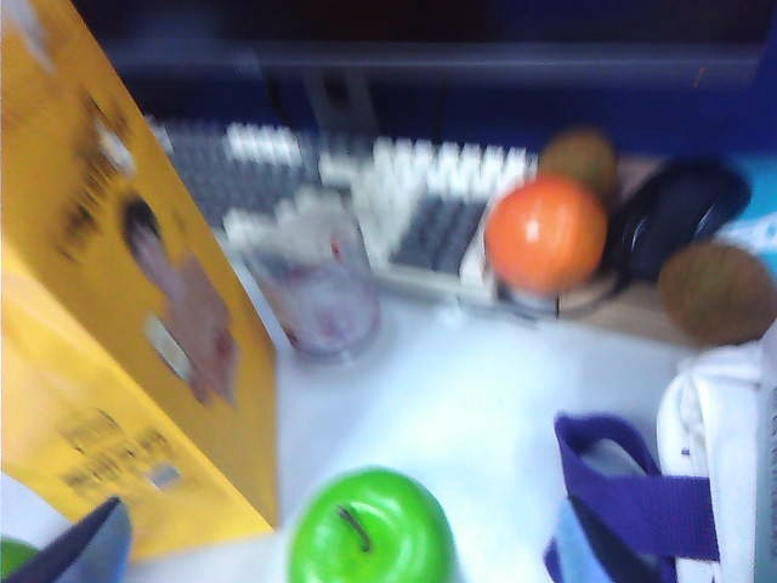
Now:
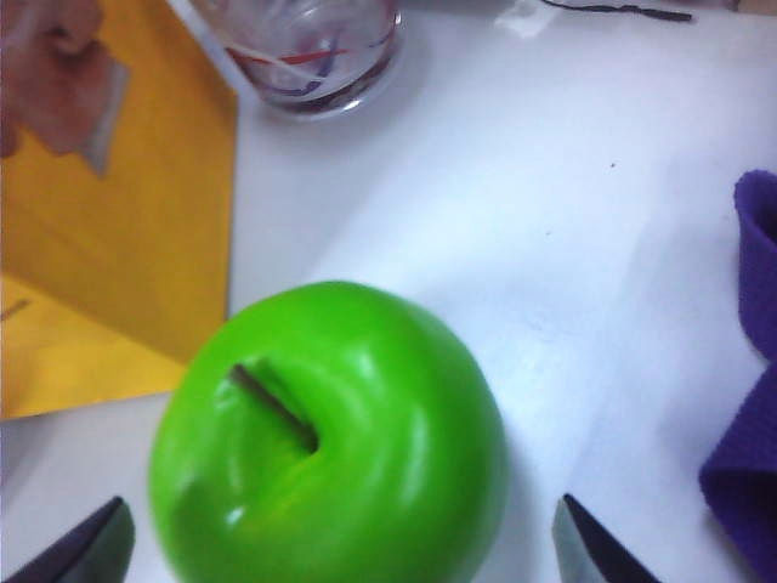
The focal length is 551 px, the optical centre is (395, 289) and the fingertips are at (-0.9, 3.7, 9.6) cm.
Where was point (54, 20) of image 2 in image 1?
[217, 328]
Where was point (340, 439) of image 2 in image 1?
[385, 542]
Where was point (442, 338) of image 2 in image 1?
[427, 495]
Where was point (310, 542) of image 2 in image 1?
out of view
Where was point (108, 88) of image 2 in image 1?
[232, 357]
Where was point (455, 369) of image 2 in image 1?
[434, 509]
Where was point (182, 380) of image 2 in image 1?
[297, 520]
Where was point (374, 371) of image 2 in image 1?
[399, 509]
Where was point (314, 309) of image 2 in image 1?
[368, 481]
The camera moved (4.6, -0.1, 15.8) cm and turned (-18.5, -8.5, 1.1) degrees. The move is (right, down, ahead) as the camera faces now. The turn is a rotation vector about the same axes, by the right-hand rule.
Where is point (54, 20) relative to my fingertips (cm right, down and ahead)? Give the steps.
Same point in image 1: (217, 328)
Lens distortion: small
With the camera's turn undone = (217, 328) rotated by (18.5, 8.5, -1.1) degrees = (300, 151)
Shift in x = 300 - 54 = 246 px
Pixels from centre = 300 - 395 = -95 px
Depth = (focal length * move right - pixels from centre * move ahead) / shift = (551 * 4.6 - (-95) * 15.8) / 246 = (2534.6 - (-1501)) / 246 = 4035.6 / 246 = 16.4 cm
Right of the camera = (x - centre x) * depth / focal length = (54 - 395) * 16.4 / 551 = -10.1 cm
Down from the camera = (y - centre y) * depth / focal length = (20 - 289) * 16.4 / 551 = -8.0 cm
From the fingertips = (right, down, depth) - fingertips = (-10.1, -8.0, 16.4) - (-0.9, 3.7, 9.6) = (-9.2, -11.7, 6.8) cm
Between the fingers? no
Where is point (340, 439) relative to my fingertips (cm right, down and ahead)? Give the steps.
Same point in image 1: (385, 542)
Lens distortion: small
With the camera's turn undone = (385, 542) rotated by (18.5, 8.5, -1.1) degrees = (468, 349)
Shift in x = 468 - 340 = 128 px
Pixels from centre = 468 - 395 = 73 px
Depth = (focal length * move right - pixels from centre * move ahead) / shift = (551 * 4.6 - 73 * 15.8) / 128 = (2534.6 - 1153.4) / 128 = 1381.2 / 128 = 10.8 cm
Right of the camera = (x - centre x) * depth / focal length = (340 - 395) * 10.8 / 551 = -1.1 cm
Down from the camera = (y - centre y) * depth / focal length = (439 - 289) * 10.8 / 551 = 2.9 cm
From the fingertips = (right, down, depth) - fingertips = (-1.1, 2.9, 10.8) - (-0.9, 3.7, 9.6) = (-0.2, -0.8, 1.2) cm
Between the fingers? maybe
